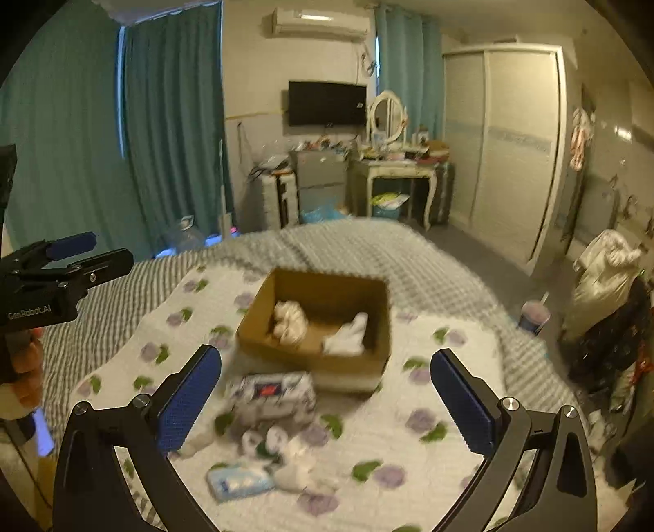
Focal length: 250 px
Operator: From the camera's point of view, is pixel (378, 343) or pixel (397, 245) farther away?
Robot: pixel (397, 245)
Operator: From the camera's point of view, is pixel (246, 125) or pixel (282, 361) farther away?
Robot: pixel (246, 125)
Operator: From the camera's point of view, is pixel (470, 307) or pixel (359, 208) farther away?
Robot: pixel (359, 208)
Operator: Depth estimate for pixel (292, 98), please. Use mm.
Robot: 1739
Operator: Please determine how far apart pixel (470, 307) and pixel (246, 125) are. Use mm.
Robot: 2130
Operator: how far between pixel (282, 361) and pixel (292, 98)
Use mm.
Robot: 2142
